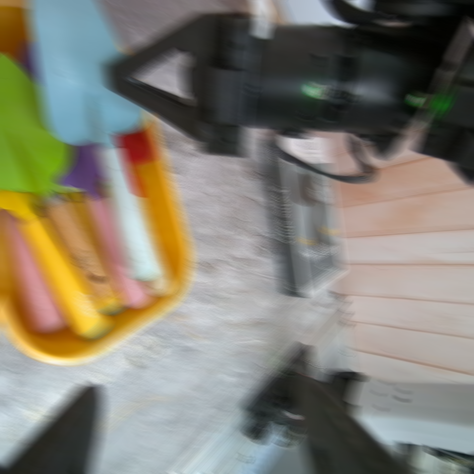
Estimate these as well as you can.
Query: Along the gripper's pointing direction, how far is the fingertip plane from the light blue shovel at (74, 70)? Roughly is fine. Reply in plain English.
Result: Moving straight along its axis, the tool tip reaches the level of the light blue shovel at (74, 70) after 13 cm.
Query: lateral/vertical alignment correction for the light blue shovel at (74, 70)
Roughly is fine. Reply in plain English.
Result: You point straight at the light blue shovel at (74, 70) after moving 8 cm to the left and 10 cm up.
